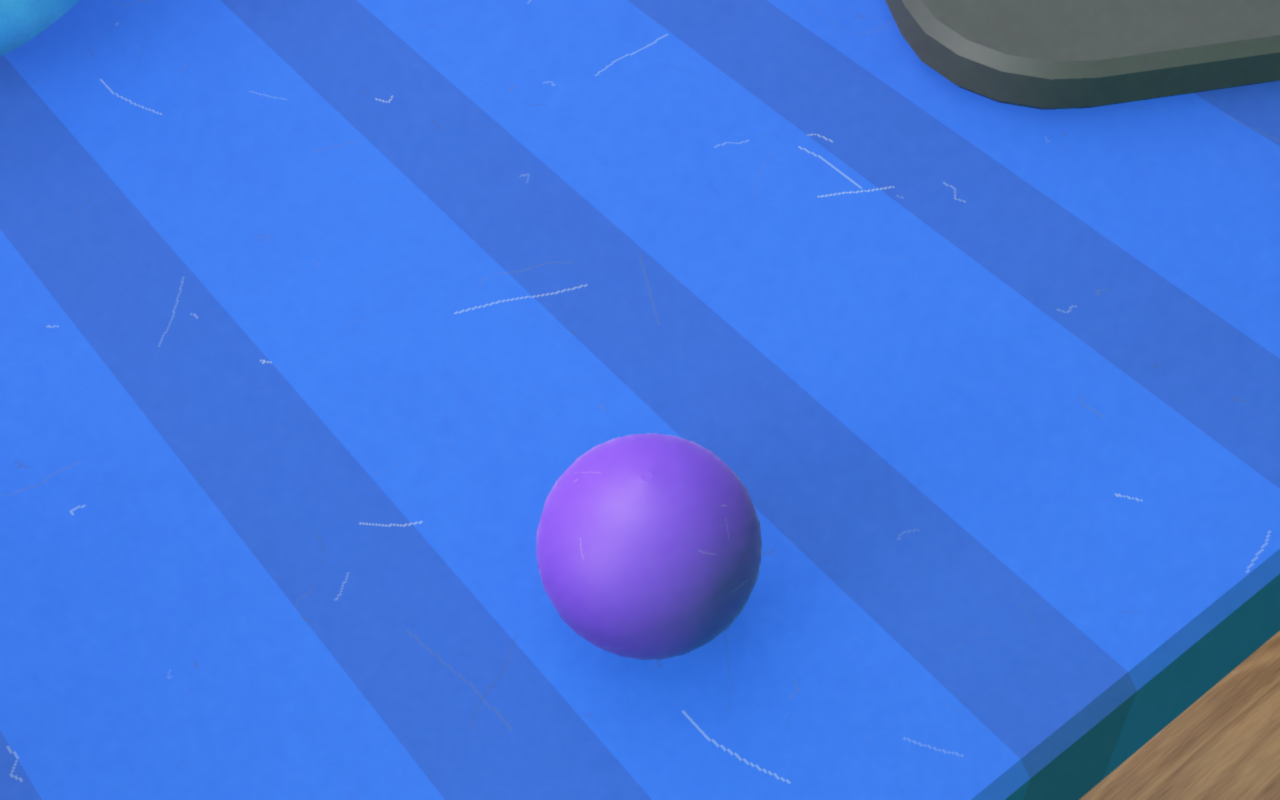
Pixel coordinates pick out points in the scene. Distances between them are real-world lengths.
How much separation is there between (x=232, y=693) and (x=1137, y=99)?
17.4 cm

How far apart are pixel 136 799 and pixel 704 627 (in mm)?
72

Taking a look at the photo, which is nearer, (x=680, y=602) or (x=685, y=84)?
(x=680, y=602)

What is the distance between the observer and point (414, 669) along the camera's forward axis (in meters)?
0.210

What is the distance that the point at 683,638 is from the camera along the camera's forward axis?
7.72 inches

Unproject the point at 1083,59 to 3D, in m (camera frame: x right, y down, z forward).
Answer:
(0.073, -0.056, 0.271)

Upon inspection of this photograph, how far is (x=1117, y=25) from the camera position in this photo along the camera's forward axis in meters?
0.276

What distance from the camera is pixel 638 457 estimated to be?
0.196 meters

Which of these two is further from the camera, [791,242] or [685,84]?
[685,84]

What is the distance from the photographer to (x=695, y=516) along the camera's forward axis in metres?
0.192

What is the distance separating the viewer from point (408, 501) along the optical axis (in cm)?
22.8

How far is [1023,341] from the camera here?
244 mm

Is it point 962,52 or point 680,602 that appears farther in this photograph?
point 962,52

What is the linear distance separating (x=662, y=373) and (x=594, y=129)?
56mm

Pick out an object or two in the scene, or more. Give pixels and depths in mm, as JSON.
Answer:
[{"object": "ball", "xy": [649, 546], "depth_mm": 191}]

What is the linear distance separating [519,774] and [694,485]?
0.136 feet

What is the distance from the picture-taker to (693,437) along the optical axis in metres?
0.234

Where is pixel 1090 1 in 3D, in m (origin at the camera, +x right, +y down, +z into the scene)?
(0.077, -0.068, 0.281)
